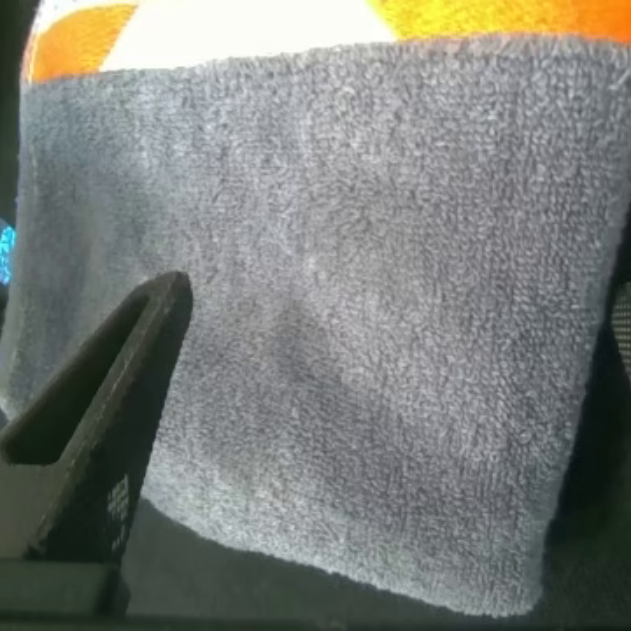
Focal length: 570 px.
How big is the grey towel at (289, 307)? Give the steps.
Real span ≈ 13.2 cm
Endpoints: (235, 546), (349, 47)
Span in the image = √((349 − 235)² + (546 − 47)²) = 512 px
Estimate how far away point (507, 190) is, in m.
0.112
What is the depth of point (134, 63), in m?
0.155
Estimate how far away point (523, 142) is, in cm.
10.8
